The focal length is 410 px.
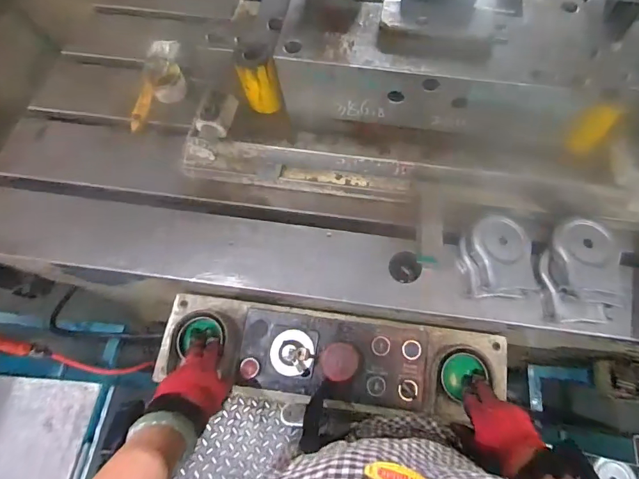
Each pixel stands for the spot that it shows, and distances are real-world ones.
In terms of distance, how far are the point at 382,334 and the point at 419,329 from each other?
63 millimetres

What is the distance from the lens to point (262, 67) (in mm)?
552

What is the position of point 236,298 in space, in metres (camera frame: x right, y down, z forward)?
(-0.132, 0.095, 0.713)

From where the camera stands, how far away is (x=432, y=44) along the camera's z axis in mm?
470

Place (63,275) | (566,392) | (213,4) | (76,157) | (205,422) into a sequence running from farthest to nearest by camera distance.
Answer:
(566,392) → (213,4) → (76,157) → (63,275) → (205,422)

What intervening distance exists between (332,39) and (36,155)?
65.4cm

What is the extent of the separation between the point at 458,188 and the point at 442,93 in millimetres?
209

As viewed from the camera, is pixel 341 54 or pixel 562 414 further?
pixel 562 414

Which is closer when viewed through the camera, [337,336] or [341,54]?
[341,54]

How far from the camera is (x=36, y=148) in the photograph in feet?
2.738

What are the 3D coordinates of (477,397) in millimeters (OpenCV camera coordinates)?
(227, 223, 587)

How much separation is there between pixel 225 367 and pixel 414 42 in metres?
0.555

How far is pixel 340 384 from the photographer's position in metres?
0.664

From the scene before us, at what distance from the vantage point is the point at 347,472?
11.86 inches

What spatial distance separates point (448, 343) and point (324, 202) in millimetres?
318

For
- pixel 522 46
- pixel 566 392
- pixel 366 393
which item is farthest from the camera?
pixel 566 392

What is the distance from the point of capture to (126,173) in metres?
0.768

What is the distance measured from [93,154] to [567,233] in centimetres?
91.8

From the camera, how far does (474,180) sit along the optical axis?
0.642 m

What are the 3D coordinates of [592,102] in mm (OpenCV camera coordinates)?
(394, -198, 536)

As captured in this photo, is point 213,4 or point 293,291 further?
point 213,4

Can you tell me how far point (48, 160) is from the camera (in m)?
0.860

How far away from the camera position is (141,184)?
2.579ft
